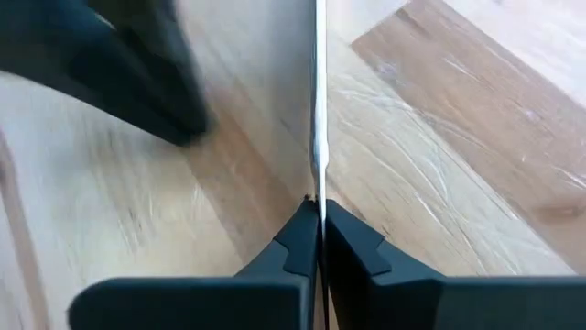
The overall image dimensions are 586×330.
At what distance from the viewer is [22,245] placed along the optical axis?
14.6 cm

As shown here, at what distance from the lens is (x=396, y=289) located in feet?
0.160

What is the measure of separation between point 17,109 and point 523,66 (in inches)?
10.10

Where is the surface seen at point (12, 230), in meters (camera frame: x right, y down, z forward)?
(-0.142, 0.032, 0.149)

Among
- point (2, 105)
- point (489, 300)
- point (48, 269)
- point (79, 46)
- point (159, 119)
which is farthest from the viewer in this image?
point (2, 105)

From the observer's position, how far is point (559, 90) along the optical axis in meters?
0.113

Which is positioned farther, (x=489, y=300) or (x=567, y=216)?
(x=567, y=216)

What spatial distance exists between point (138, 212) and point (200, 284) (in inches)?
4.77

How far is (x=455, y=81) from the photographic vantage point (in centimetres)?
12.2

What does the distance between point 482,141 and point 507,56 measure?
3.9 centimetres

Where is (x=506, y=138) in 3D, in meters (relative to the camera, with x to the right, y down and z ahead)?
(0.081, -0.011, 0.112)

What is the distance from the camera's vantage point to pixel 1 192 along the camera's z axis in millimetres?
156

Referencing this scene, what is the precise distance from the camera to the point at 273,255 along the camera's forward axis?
66mm

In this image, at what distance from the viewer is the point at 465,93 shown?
120mm

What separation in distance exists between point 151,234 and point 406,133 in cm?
12.0

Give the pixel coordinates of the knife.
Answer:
(320,120)

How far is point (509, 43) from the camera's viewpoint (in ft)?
0.398

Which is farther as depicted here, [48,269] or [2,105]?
[2,105]
